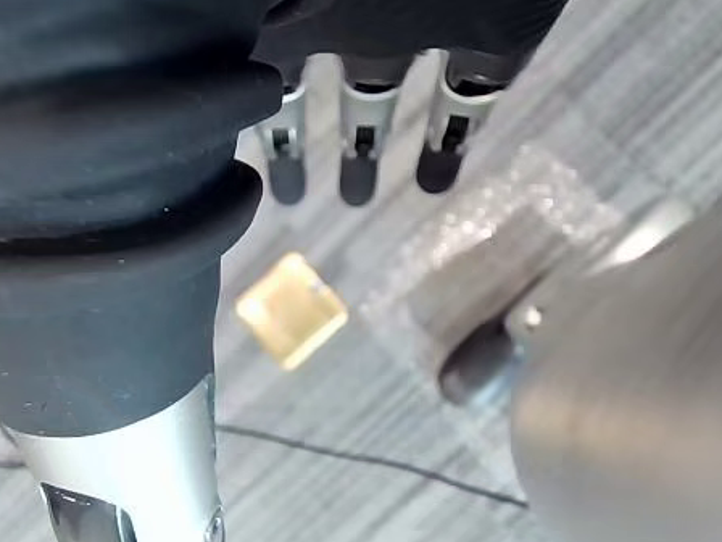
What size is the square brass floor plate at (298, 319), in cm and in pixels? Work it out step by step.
Actual size ≈ 10.8 cm
Opposite edges: (262, 278), (320, 344)
Apparent size = √((320 - 262)² + (344 - 278)²) = 88 px
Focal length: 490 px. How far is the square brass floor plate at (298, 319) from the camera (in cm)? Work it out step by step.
Distance from the camera = focal length · actual size / apparent size = 490 · 10.8 / 88 = 60.1 cm
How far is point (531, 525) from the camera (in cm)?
52.2
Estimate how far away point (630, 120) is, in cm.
59.0
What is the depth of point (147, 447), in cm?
6.8
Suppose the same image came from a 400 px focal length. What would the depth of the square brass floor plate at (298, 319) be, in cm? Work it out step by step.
Distance from the camera = focal length · actual size / apparent size = 400 · 10.8 / 88 = 49.1 cm
